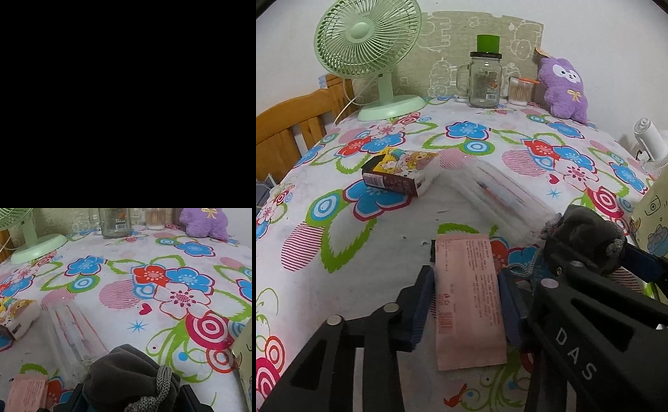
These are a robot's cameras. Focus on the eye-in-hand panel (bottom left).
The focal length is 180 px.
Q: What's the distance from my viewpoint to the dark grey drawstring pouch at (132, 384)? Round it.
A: In camera coordinates, the dark grey drawstring pouch at (132, 384) has a depth of 9 centimeters.
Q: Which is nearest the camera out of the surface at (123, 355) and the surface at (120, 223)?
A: When the surface at (123, 355) and the surface at (120, 223) are compared by distance to the camera, the closer is the surface at (123, 355).
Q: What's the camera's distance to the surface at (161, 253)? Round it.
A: The camera sees the surface at (161, 253) at a depth of 32 centimeters.
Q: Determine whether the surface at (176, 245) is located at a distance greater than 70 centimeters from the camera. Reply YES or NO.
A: NO
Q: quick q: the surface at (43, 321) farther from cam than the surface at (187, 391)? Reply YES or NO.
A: YES
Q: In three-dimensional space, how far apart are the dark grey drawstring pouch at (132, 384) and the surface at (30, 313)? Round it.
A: In the real scene, the dark grey drawstring pouch at (132, 384) and the surface at (30, 313) are separated by 16 centimeters, point to point.
